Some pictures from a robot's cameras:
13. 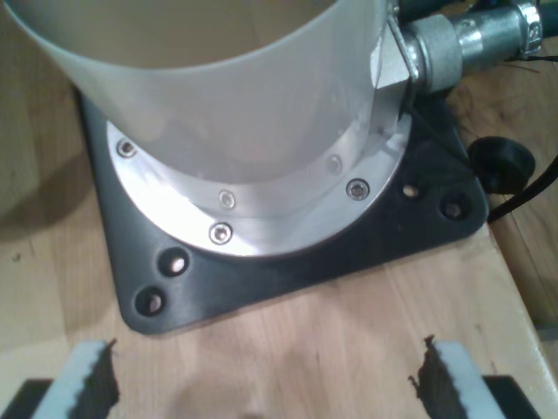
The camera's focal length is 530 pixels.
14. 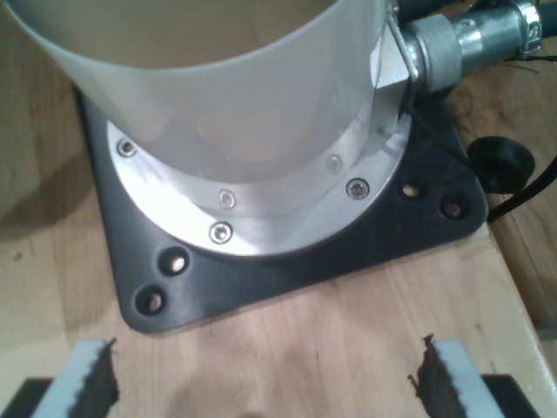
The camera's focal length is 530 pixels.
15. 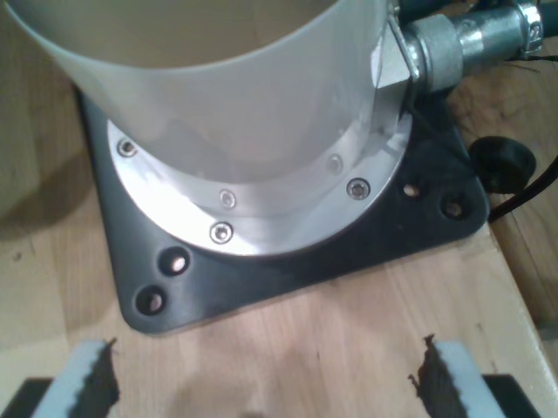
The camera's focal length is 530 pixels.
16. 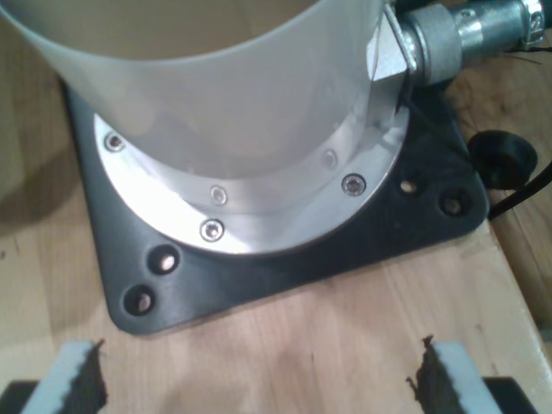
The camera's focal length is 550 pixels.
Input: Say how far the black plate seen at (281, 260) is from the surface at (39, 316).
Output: about 3.8 in
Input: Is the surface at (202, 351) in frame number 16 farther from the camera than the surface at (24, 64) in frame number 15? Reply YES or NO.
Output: NO
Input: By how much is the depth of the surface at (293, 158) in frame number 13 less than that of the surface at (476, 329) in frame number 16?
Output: 1.4 in
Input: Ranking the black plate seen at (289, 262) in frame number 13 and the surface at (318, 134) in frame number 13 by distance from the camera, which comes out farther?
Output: the black plate seen at (289, 262) in frame number 13
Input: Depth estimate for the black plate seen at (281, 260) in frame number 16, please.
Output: about 8.1 in
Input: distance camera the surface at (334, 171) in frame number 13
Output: about 7.6 in
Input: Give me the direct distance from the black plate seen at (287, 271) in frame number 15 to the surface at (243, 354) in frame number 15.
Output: about 1.4 in
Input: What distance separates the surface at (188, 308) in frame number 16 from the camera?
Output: about 8.0 in
